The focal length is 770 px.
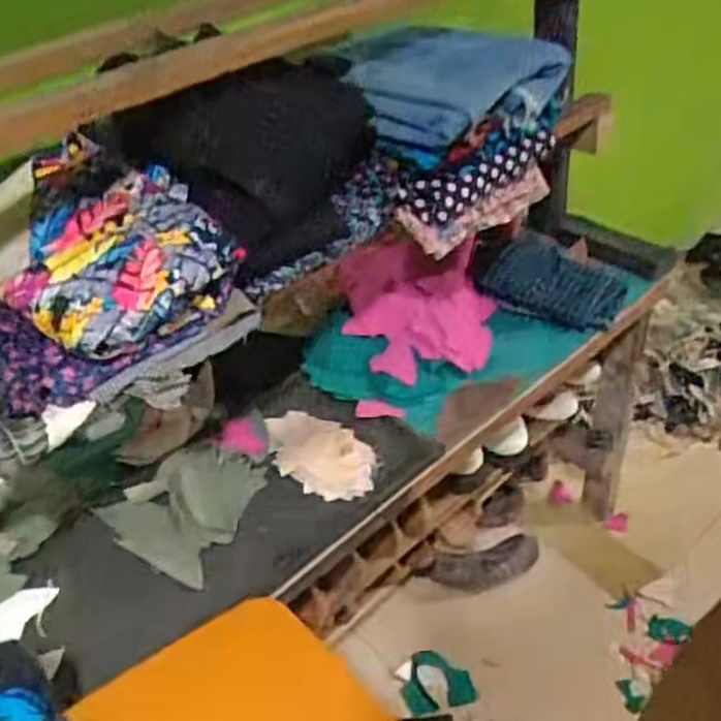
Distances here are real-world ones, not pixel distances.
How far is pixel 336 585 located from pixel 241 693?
0.358m

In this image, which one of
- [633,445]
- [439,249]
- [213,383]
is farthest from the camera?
[633,445]

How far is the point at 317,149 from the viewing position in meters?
0.774

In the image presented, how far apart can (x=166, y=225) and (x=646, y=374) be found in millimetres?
1461

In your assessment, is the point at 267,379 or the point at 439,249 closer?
the point at 439,249

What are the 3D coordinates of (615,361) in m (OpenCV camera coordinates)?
(0.445, 0.001, 1.343)

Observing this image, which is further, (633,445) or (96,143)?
(633,445)

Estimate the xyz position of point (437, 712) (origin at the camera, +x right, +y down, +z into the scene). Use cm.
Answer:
(12.9, 59.1, 129.0)

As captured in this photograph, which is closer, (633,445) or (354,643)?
(354,643)

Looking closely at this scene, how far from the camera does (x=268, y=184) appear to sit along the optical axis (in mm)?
748

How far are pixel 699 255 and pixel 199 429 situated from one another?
5.932 ft

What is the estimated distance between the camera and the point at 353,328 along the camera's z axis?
1.074 metres

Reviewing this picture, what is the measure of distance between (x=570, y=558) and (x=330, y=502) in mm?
809

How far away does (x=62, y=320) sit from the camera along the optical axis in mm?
626

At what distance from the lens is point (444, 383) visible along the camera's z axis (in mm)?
1026

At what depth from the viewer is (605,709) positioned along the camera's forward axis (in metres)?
1.280

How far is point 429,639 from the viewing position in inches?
54.83

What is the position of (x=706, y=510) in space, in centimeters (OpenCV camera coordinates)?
(72.3, 31.4, 160.8)

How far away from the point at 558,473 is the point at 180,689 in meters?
1.170

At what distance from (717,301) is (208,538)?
179.7cm

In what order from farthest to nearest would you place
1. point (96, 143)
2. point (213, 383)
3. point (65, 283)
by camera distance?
point (213, 383) → point (96, 143) → point (65, 283)

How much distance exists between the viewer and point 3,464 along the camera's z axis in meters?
0.603

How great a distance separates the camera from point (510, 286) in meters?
1.135
